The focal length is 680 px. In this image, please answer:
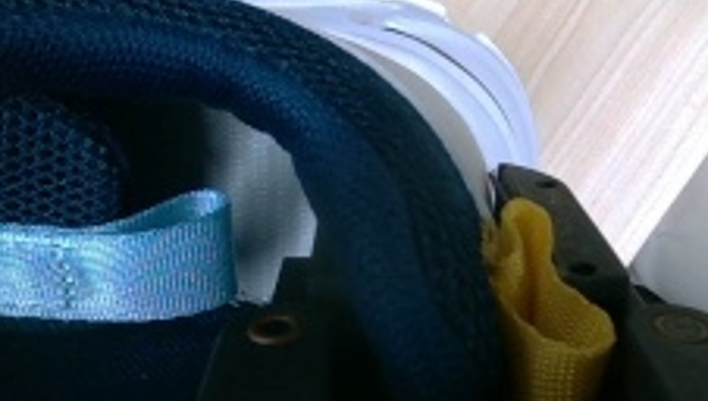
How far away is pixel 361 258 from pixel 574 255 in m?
0.029

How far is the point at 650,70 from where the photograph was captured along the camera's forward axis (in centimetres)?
28.8

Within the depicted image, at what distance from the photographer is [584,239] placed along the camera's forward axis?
0.293ft

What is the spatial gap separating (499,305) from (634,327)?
0.049 ft

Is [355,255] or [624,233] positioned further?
[624,233]

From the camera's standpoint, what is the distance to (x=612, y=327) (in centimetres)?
7.5

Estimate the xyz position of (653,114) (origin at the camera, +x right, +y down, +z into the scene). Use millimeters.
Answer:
(131, -38, 292)

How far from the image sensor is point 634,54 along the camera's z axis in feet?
0.942

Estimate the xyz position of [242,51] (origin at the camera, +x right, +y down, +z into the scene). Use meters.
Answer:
(-0.013, -0.018, 0.082)

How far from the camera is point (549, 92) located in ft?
0.955

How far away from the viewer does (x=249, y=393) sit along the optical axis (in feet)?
0.211

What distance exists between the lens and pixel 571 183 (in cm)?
29.9

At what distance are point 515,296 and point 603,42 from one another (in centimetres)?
23.6

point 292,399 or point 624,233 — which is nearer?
point 292,399

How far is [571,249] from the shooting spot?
0.088m

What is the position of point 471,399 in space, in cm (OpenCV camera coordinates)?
(1.3, 2.1, 7.3)

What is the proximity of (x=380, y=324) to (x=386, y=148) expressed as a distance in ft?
0.067

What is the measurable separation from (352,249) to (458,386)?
0.062 ft

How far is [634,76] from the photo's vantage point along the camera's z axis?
28.9 centimetres
